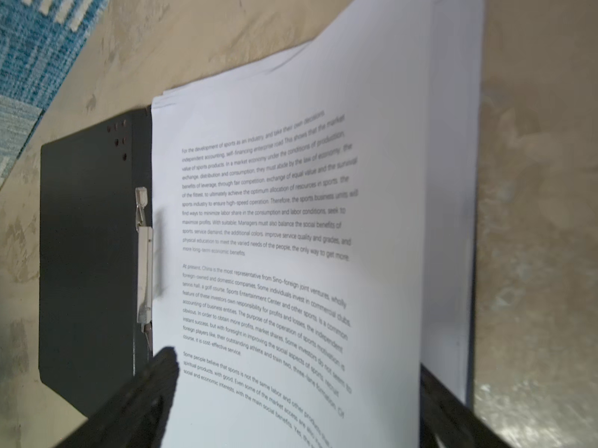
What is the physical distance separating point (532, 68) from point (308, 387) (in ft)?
0.58

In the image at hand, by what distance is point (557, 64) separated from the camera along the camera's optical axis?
0.348 ft

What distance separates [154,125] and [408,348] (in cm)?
23.9

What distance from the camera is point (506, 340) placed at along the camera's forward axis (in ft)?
0.37

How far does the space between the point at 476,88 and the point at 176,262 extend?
0.696 feet

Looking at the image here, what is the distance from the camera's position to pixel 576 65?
104 mm

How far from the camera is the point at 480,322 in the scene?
11.8 centimetres

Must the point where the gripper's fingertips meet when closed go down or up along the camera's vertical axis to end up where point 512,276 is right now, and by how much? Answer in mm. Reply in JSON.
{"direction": "up", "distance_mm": 29}

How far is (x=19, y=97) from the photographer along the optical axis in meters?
0.33

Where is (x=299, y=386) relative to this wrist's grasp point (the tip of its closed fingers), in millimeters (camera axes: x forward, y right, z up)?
(54, 7, -39)

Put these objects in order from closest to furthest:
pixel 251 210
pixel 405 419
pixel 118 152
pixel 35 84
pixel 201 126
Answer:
pixel 405 419 < pixel 251 210 < pixel 201 126 < pixel 118 152 < pixel 35 84

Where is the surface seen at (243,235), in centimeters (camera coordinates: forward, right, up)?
(16.9, -3.8, -0.7)

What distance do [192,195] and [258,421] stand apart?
15.4cm

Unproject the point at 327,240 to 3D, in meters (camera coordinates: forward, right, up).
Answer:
(0.141, 0.015, -0.008)

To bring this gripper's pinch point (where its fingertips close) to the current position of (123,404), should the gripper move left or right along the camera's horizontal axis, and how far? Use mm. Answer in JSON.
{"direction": "left", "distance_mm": 40}

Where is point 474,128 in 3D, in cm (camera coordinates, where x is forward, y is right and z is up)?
(11.8, 7.8, 4.0)

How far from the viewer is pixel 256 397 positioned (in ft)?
0.54

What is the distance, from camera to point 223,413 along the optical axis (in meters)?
0.18

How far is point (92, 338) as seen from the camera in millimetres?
268

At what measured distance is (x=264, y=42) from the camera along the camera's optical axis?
0.17m

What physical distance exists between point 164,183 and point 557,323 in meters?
0.25

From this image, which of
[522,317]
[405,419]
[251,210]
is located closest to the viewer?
[405,419]

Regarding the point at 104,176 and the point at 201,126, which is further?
the point at 104,176

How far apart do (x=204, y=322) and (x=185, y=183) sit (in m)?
0.10

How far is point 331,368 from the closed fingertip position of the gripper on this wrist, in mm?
56

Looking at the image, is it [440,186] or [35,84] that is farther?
[35,84]

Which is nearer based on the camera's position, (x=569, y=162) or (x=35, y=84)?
(x=569, y=162)
